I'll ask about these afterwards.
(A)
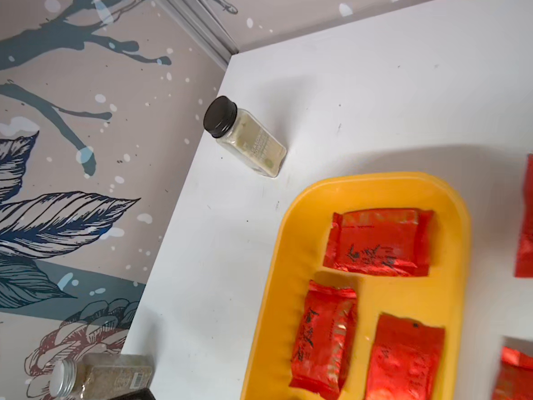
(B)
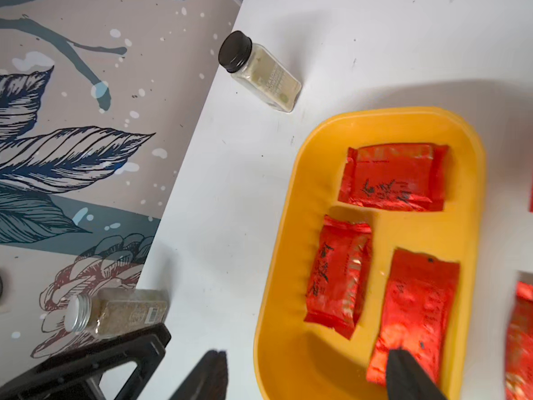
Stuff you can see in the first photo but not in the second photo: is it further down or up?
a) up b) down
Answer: a
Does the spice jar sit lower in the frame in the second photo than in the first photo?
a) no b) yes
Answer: a
